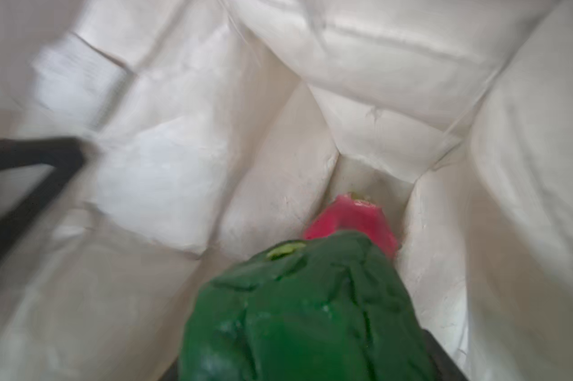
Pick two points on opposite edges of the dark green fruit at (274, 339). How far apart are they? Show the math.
Actual size ≈ 5.5 cm
Opposite edges: (183, 339), (422, 339)
Apparent size = 422 − 183 = 239 px
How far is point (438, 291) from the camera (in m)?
0.24
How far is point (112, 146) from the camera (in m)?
0.17
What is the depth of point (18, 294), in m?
0.15
